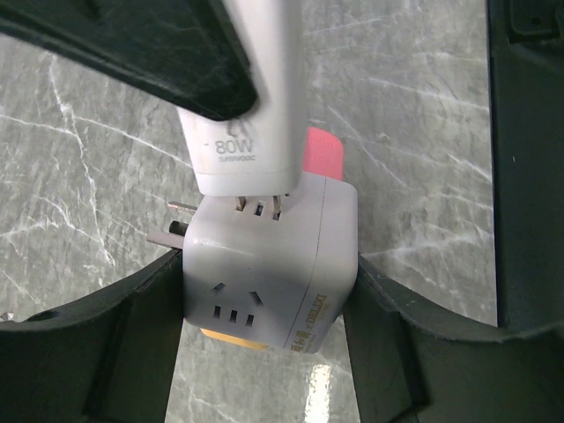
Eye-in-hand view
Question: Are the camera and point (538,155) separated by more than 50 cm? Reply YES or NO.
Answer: NO

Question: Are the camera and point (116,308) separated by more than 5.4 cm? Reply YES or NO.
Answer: YES

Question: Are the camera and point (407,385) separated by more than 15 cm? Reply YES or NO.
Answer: NO

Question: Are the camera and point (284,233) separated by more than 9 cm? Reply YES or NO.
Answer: YES

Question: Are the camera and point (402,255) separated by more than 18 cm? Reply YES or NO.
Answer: YES

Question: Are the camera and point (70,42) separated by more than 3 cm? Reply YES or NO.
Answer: YES

